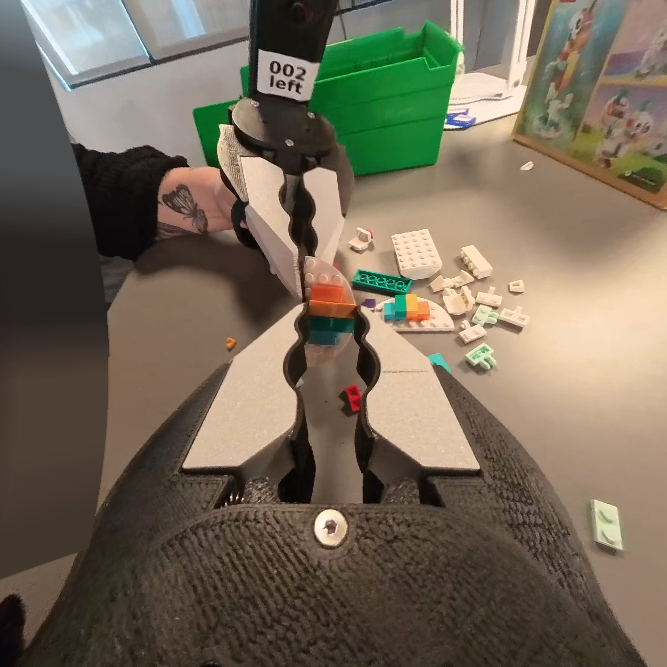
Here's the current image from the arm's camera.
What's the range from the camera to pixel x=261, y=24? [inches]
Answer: 6.2 in.
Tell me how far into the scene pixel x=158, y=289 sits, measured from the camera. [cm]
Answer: 28.9 cm.
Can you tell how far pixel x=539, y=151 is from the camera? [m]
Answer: 0.319 m.
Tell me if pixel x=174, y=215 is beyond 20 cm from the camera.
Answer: Yes.
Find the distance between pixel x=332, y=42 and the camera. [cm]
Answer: 207.7 cm.
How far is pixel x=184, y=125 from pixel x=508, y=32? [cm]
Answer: 242.8 cm.
